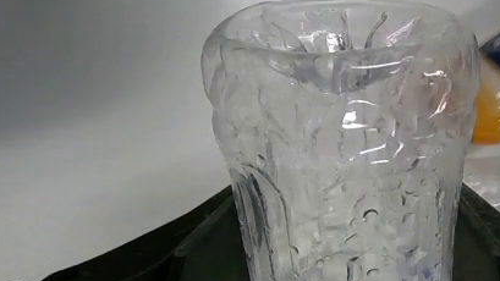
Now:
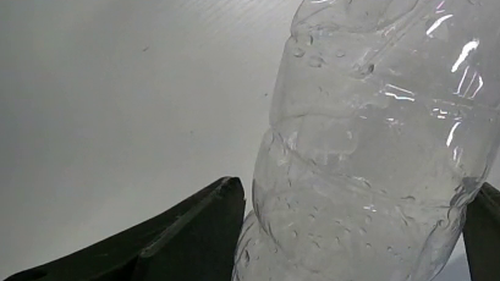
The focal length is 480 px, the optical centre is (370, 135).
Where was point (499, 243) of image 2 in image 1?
on the gripper
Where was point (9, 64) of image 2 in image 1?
out of view
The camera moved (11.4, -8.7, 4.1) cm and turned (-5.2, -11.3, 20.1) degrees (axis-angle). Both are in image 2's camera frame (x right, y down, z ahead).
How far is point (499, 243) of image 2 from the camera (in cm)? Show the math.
Same point in image 1: it moves with the camera, so can't triangulate
Estimated depth: about 10.7 cm
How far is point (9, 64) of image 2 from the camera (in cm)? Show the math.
Same point in image 1: out of view, so can't triangulate
Estimated depth: about 25.2 cm
